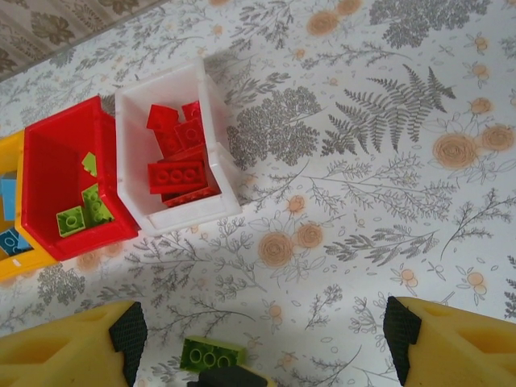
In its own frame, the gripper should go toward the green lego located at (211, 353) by 5.0 centimeters left and 21.2 centimeters down.
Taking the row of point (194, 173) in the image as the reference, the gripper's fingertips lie below it.
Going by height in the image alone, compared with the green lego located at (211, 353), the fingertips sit higher.
